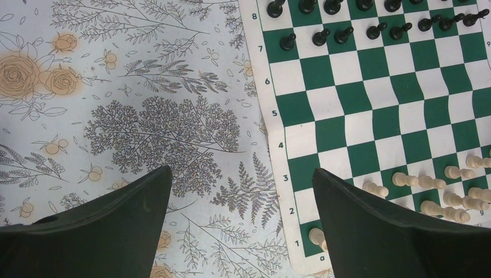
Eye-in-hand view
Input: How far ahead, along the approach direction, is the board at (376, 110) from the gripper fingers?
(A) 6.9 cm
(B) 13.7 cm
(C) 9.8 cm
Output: (B)
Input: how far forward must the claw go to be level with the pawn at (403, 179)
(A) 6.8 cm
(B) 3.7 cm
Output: (A)
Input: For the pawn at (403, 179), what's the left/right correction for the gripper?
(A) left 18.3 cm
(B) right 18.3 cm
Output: (B)
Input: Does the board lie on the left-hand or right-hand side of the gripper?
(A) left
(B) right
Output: (B)
